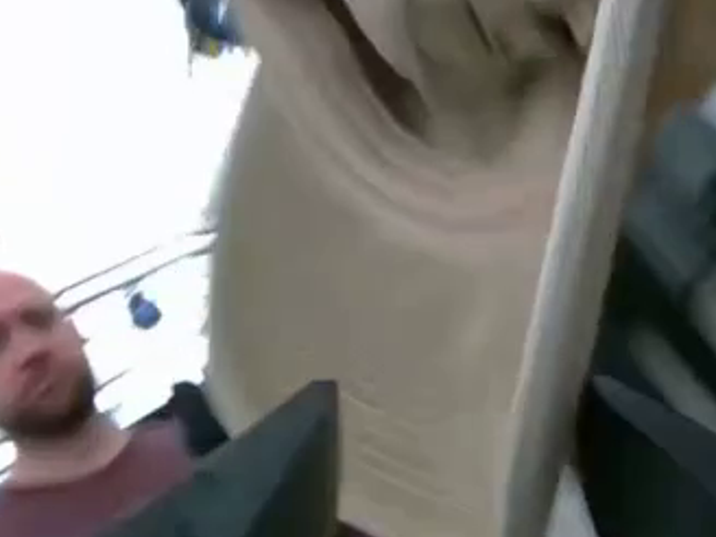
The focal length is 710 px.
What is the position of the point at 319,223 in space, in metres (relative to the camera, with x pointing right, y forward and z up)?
(-0.009, 0.171, 0.011)

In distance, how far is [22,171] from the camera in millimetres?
2926

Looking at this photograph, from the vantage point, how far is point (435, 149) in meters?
0.165

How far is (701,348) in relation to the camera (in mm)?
574

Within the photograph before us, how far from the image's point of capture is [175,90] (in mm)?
3222

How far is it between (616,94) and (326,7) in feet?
0.332

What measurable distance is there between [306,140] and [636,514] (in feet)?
0.388

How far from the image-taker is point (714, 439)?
3.10 inches

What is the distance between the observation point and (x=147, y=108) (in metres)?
3.178

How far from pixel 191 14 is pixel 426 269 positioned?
305.0 cm

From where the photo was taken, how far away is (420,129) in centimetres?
16.8

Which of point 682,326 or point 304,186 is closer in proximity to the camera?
point 304,186

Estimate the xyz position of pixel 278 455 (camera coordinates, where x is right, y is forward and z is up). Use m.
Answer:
(-0.009, 0.077, -0.021)

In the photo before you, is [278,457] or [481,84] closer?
[278,457]

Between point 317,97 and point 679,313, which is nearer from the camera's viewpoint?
point 317,97

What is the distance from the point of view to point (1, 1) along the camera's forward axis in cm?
238.3

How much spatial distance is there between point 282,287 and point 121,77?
10.006 feet
